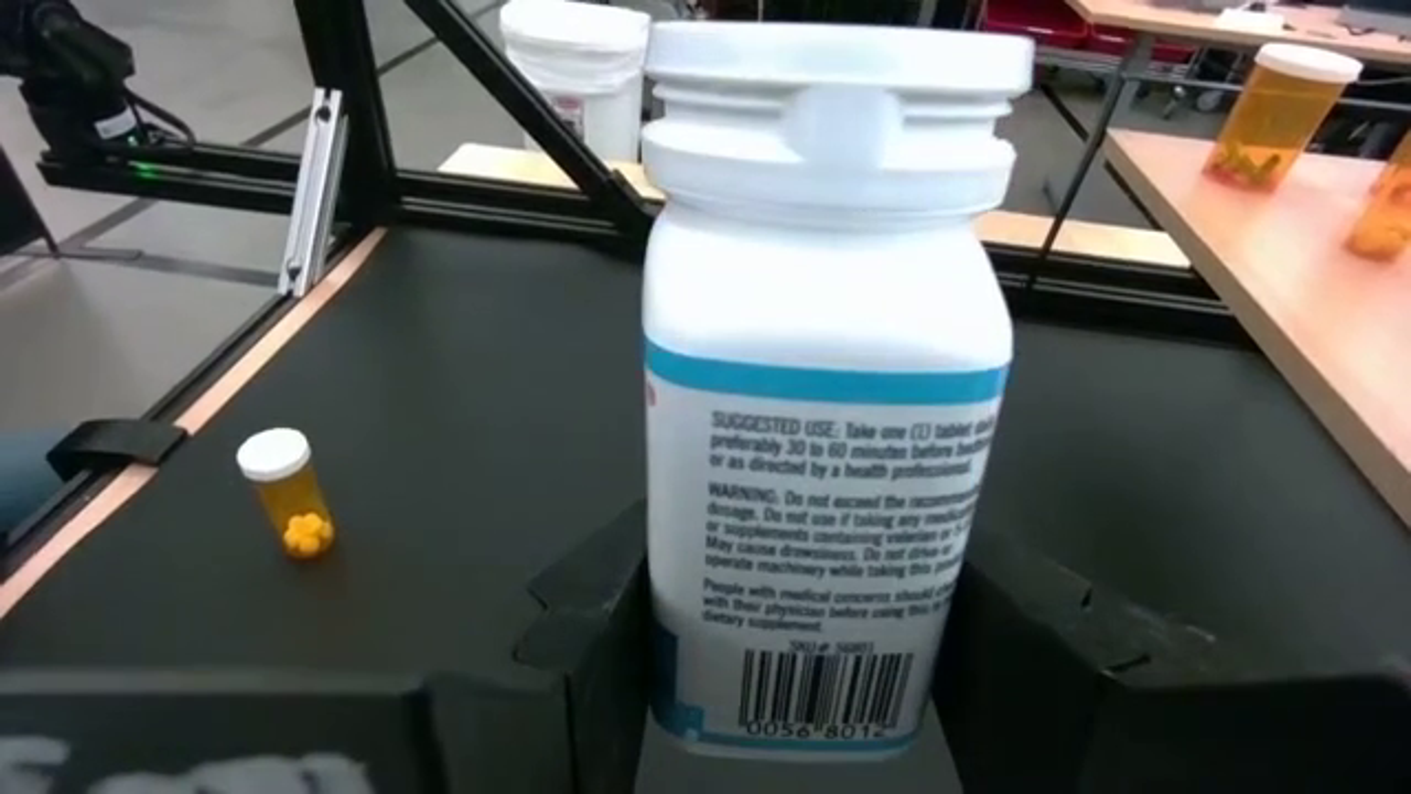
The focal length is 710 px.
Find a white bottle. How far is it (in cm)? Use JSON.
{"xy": [825, 318], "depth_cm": 6.9}
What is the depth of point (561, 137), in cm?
52.0
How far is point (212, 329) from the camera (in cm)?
177.9
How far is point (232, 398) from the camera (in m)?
0.41
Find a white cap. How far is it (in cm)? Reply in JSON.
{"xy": [272, 455], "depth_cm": 30.2}
